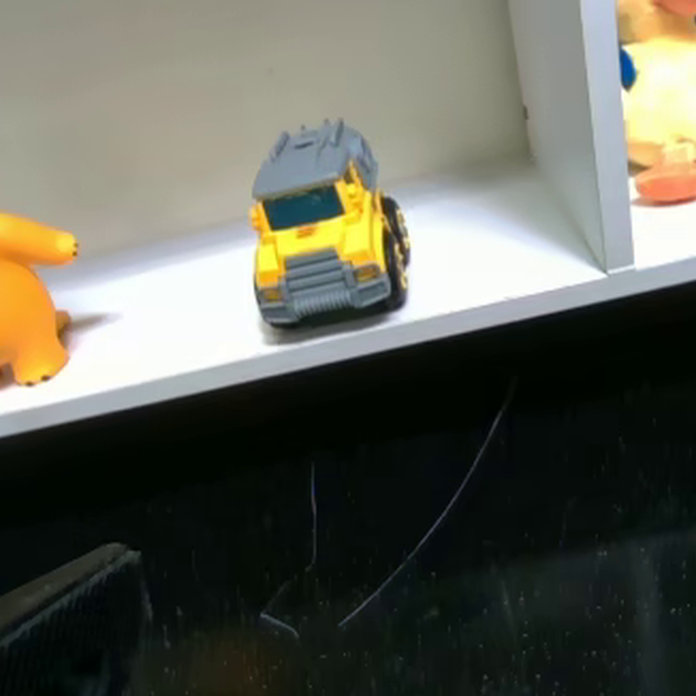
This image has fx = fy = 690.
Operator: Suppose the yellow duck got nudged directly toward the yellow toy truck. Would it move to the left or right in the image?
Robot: left
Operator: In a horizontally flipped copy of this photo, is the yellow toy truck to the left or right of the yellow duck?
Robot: right
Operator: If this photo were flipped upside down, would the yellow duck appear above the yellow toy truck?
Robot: no
